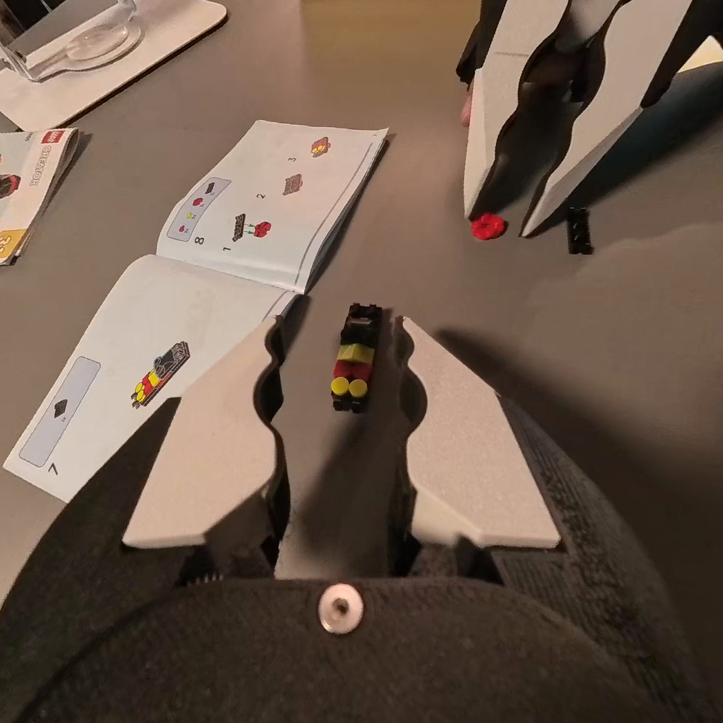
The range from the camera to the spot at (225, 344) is 17.4 cm.
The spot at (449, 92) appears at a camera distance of 25.8 cm.
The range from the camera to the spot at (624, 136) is 21.9 cm.
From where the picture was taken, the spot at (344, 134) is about 24.9 cm away.
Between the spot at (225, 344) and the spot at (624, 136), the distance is 25.4 cm.
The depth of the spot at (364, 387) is 15.9 cm.
